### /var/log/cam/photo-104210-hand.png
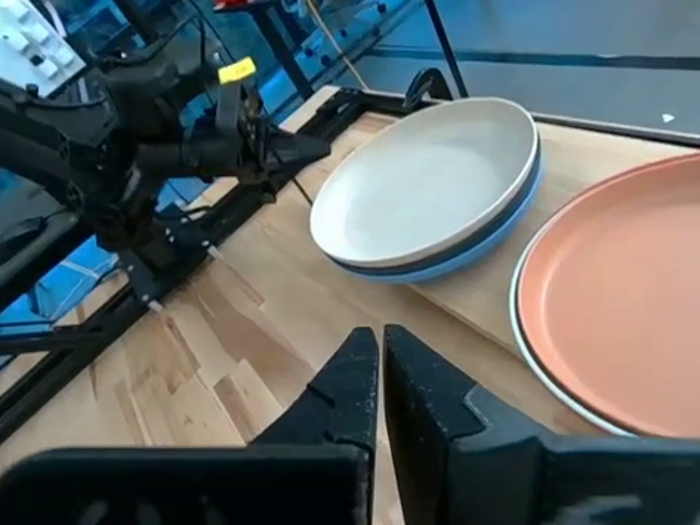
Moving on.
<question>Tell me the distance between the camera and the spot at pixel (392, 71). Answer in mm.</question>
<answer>2848 mm.</answer>
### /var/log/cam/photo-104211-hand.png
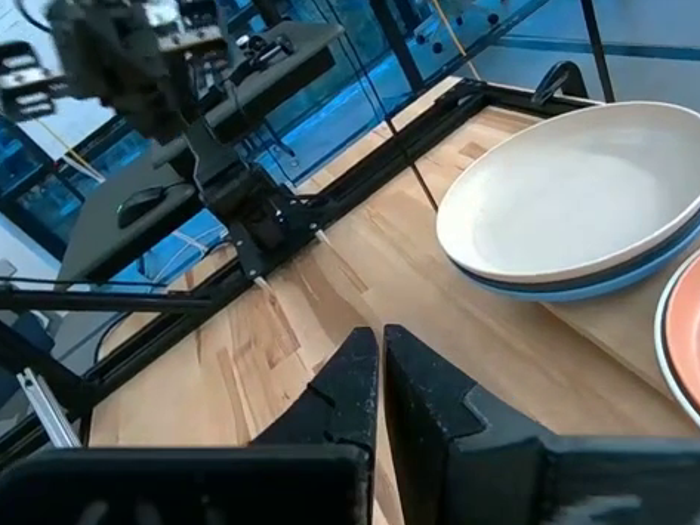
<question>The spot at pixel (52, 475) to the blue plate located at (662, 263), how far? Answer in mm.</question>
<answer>343 mm.</answer>
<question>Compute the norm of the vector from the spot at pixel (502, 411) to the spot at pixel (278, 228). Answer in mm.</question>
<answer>620 mm.</answer>
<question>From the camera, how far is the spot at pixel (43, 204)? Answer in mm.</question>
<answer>3077 mm.</answer>
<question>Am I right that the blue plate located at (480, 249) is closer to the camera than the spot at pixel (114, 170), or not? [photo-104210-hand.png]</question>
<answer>Yes.</answer>
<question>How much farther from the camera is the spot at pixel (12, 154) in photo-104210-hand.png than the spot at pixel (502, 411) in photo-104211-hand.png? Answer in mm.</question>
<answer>440 mm.</answer>
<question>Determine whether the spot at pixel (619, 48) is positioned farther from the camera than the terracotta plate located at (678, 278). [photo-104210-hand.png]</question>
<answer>Yes.</answer>
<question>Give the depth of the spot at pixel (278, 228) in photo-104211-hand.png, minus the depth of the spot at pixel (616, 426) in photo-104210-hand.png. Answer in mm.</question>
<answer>456 mm.</answer>
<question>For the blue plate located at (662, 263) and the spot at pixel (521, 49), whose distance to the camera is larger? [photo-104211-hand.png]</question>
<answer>The spot at pixel (521, 49).</answer>
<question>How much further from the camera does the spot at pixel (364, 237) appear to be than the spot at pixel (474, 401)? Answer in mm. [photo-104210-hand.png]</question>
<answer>343 mm.</answer>
